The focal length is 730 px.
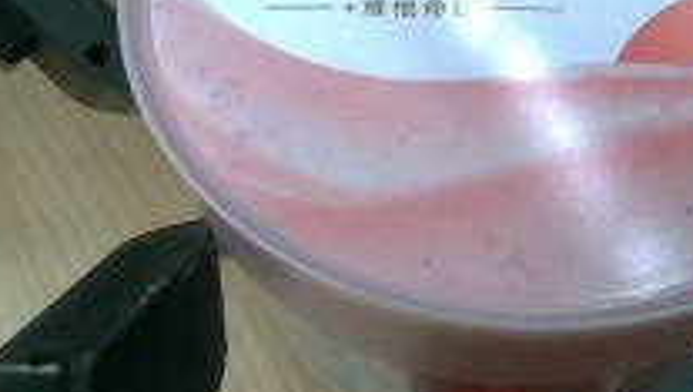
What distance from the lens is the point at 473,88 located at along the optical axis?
69 millimetres

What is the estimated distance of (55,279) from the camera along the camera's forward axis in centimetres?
21.1

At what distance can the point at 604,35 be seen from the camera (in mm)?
70

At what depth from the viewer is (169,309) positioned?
0.245 feet

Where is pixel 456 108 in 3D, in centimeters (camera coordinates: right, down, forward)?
(1.1, -0.8, 6.8)

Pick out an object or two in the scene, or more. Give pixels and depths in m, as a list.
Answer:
- lid (527, 45): 0.071 m

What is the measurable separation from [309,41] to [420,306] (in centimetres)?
3.0

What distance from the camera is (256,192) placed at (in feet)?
0.22

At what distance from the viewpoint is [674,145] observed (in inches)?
2.53

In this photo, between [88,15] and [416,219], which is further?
[88,15]

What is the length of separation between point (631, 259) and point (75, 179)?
197mm

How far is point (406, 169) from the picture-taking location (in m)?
0.07

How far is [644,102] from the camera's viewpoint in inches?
2.62

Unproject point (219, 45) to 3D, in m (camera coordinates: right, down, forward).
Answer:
(-0.012, -0.015, 0.075)

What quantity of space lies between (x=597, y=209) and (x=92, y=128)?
0.663 ft

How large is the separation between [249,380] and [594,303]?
0.14m

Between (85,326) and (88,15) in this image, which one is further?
(88,15)

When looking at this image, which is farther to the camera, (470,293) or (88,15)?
(88,15)
